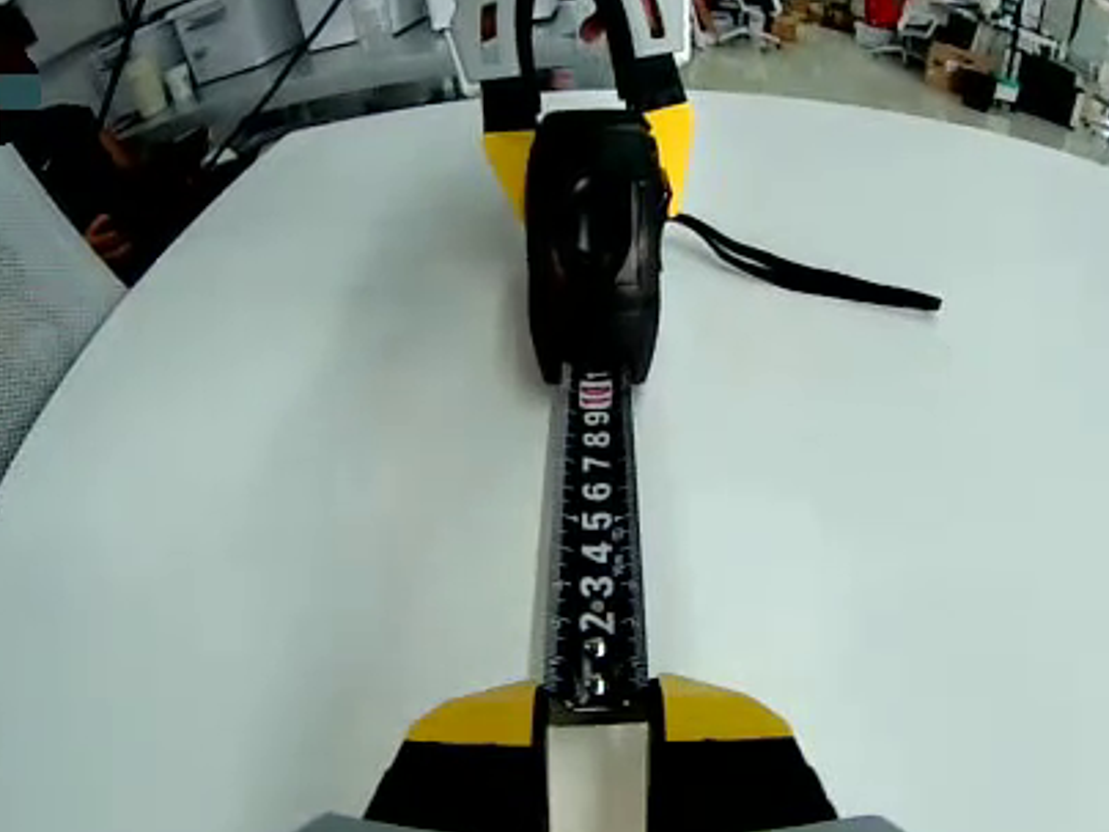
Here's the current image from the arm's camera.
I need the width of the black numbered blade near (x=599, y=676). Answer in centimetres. approx. 2.1 cm
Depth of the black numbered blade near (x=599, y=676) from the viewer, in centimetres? approx. 11.6 cm
